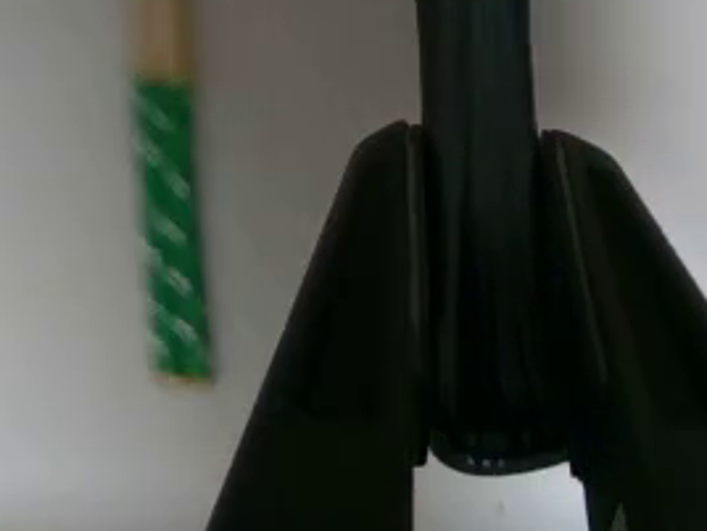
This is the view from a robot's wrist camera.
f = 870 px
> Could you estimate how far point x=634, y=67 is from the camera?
About 20.2 centimetres.
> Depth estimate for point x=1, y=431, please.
23.7 centimetres or so.
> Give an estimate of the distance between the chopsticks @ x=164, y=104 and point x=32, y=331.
Straight line: 6.9 centimetres.
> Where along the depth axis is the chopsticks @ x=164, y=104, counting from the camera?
It's 21.4 centimetres away.
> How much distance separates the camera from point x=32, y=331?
Roughly 23.2 centimetres.
